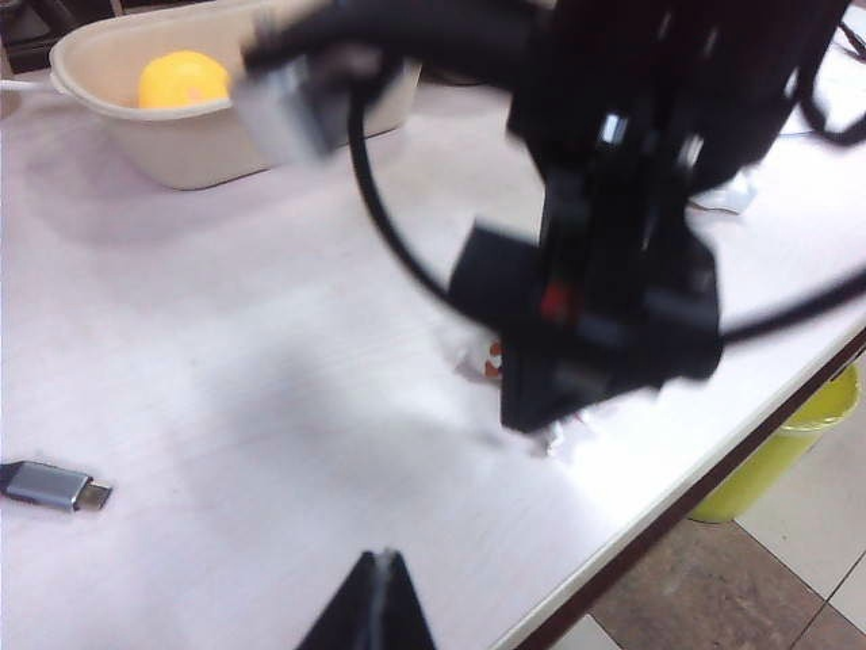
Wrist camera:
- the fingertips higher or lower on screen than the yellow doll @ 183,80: lower
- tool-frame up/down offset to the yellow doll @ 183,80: 4cm up
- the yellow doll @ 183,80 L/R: left
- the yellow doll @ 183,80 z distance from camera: 30cm
